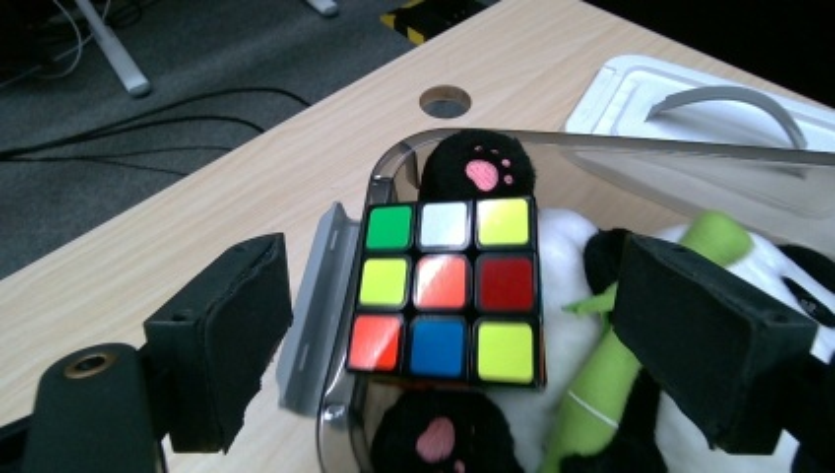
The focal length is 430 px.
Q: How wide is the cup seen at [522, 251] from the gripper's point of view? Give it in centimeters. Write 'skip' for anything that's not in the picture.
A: skip
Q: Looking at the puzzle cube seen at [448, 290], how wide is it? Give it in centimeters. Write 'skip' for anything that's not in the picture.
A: 6.0 cm.
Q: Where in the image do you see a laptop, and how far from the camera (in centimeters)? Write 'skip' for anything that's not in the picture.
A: skip
